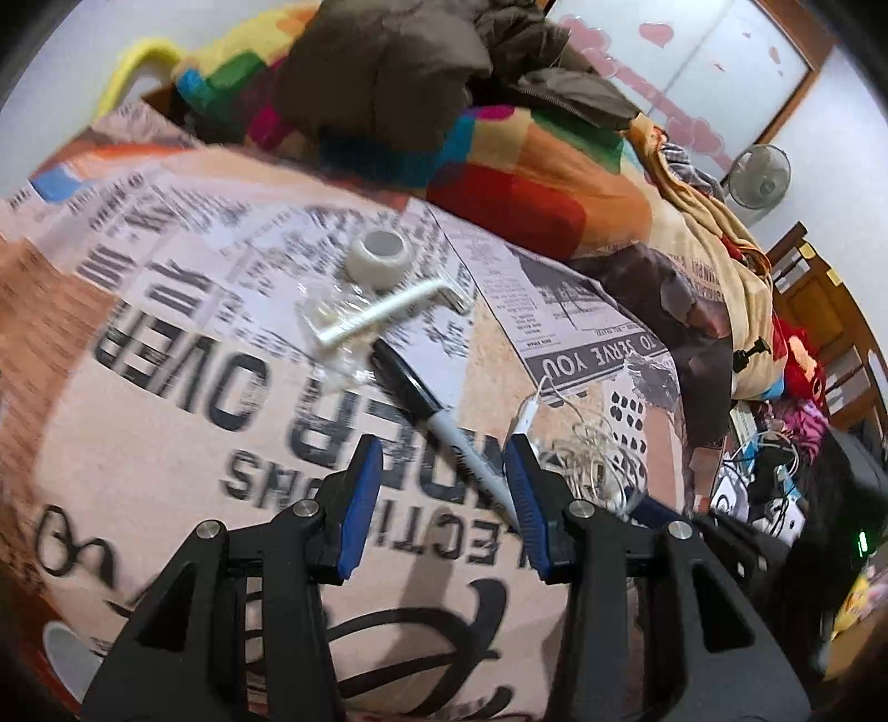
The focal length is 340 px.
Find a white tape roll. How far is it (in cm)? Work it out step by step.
Position in the image: (381, 256)
Edges: (350, 246), (407, 271)
Span in the image = sqrt((407 - 350)^2 + (271 - 246)^2) = 62 px
Real span: about 3.7 cm
Distance from the camera = focal length * real span / span in the image = 340 * 3.7 / 62 = 20.3 cm
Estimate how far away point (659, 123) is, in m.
1.305
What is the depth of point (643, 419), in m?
0.236
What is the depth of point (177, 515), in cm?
10.4
